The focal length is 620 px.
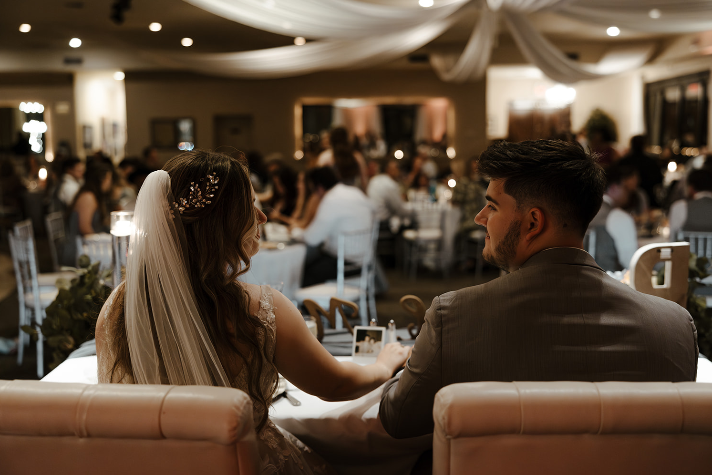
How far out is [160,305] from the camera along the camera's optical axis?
135cm

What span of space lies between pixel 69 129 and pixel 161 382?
1425 cm

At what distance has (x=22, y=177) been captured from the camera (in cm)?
1242

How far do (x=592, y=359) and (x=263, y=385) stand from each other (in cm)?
71

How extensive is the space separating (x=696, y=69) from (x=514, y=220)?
1058 cm

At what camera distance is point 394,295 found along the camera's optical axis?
589 cm

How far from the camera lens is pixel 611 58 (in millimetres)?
11314

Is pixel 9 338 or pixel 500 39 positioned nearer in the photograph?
pixel 9 338

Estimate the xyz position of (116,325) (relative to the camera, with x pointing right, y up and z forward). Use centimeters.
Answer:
(-54, -20, 141)

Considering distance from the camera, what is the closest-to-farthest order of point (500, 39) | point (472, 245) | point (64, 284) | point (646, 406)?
1. point (646, 406)
2. point (64, 284)
3. point (472, 245)
4. point (500, 39)

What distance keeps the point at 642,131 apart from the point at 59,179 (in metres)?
10.7

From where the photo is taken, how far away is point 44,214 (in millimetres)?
9784

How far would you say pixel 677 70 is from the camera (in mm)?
10712

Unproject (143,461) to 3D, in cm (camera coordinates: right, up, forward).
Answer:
(-36, -38, 105)

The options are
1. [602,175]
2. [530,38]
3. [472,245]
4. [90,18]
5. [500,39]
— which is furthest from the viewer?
[500,39]

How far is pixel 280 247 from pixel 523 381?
10.7 ft

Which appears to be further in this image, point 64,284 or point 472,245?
point 472,245

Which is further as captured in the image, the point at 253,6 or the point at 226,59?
the point at 226,59

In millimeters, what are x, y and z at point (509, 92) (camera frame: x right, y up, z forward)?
(3842, 3643, 15525)

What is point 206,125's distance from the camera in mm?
13274

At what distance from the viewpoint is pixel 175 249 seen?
4.37 ft

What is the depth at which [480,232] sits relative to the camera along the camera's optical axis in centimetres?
671

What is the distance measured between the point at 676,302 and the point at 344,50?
504 cm
